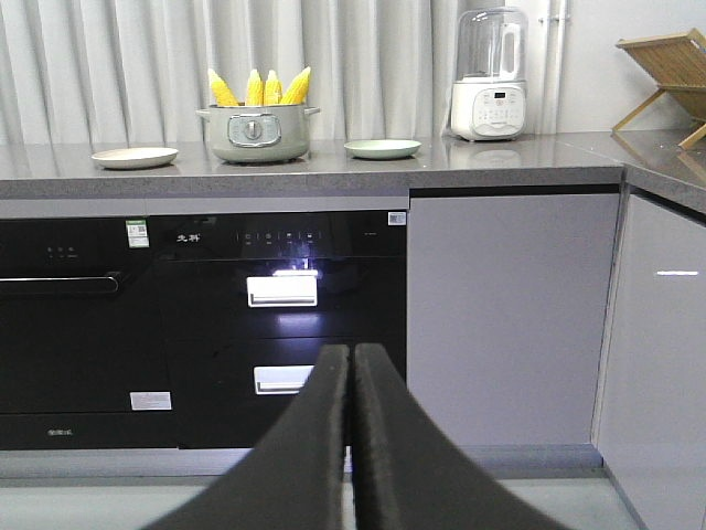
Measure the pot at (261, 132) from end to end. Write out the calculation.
True size ~ 24.0 cm
Edges: (208, 134), (308, 132)
Size in pixels = sqrt((308 - 208)**2 + (134 - 132)**2) = 100 px
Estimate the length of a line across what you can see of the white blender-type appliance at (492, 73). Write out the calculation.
True size ~ 20.8 cm
Edges: (457, 73), (524, 74)
Size in pixels = sqrt((524 - 457)**2 + (74 - 73)**2) = 67 px
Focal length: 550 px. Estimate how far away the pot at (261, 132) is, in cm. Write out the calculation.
Depth = focal length * true size / size in pixels = 550 * 24.0 / 100 = 132.0 cm
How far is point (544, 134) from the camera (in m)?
1.757
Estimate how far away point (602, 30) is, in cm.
167.1
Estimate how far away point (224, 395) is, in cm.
138.8
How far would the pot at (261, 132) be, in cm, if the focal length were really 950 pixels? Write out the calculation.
Depth = focal length * true size / size in pixels = 950 * 24.0 / 100 = 228.0 cm
